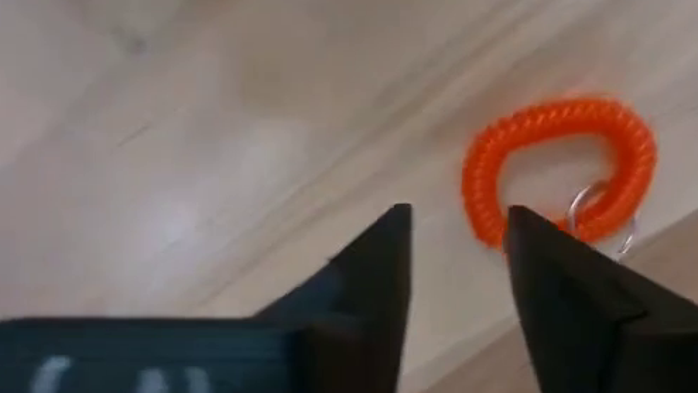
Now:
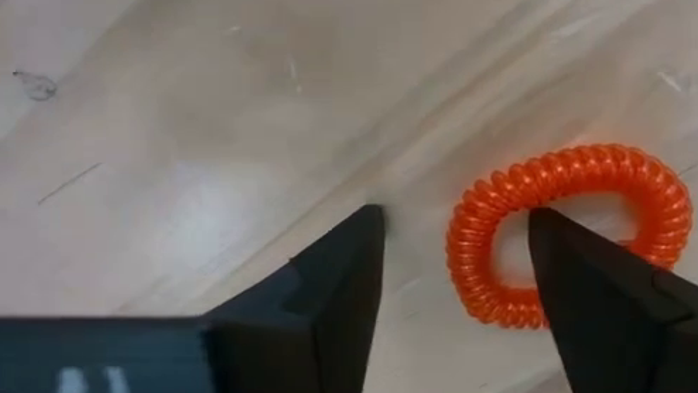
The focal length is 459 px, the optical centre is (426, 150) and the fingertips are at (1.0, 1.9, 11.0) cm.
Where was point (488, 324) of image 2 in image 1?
[493, 247]
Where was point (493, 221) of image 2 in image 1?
[499, 158]
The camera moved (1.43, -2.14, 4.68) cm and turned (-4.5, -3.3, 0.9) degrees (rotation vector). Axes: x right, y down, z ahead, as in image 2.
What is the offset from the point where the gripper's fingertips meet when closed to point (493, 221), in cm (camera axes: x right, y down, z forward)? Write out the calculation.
Match in image 1: (499, 158)
Lens distortion: small
Corrected for the turn = (499, 158) rotated by (4.5, 3.3, -0.9) degrees = (526, 120)
Shift in y = 120 - 221 = -101 px
Pixels from centre = 120 - 150 = -30 px
Depth = (focal length · move down - pixels from centre · move ahead) / shift = (459 · (-2.14) - (-30) · 4.68) / (-101) = (-982.26 - (-140.4)) / (-101) = -841.86 / (-101) = 8.3 cm
Right of the camera = (x - centre x) · depth / focal length = (493 - 426) · 8.3 / 459 = 1.2 cm
Down from the camera = (y - centre y) · depth / focal length = (221 - 150) · 8.3 / 459 = 1.3 cm
From the fingertips = (right, down, depth) - fingertips = (1.2, 1.3, 8.3) - (1.0, 1.9, 11.0) = (0.2, -0.6, -2.7) cm
Between the fingers? maybe
